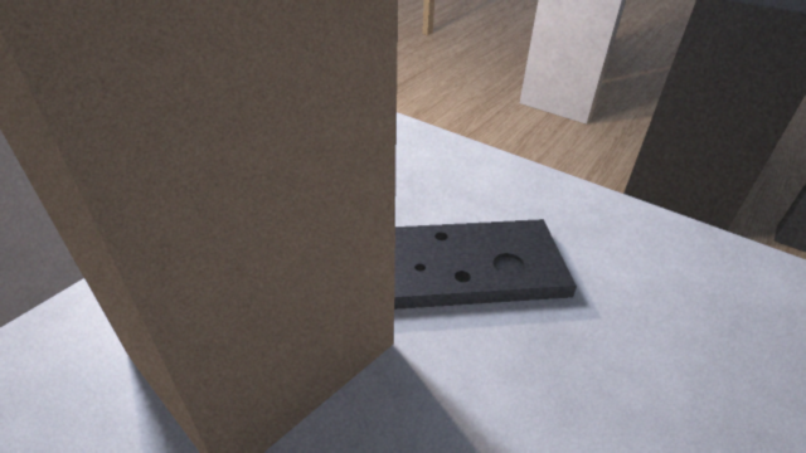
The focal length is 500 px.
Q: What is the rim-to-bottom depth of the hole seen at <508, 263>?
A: 3 mm.
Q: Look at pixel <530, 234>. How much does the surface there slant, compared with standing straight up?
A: 90°.
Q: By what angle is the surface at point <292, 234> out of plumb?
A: 0°.
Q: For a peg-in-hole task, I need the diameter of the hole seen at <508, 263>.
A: 21 mm.
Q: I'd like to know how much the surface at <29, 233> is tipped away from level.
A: 90°.
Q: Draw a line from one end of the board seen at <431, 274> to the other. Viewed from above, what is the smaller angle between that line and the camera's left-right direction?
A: 6°.
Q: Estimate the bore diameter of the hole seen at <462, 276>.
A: 11 mm.
